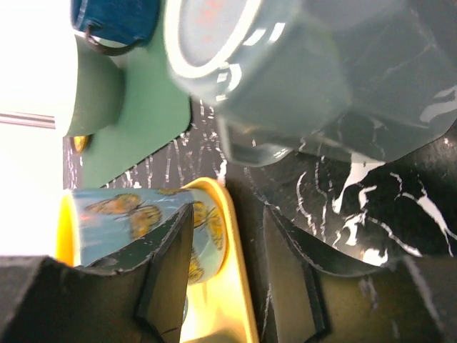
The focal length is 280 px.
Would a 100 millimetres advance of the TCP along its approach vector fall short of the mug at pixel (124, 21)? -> Yes.
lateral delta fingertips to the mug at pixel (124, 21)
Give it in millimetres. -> I'd say 124 millimetres to the left.
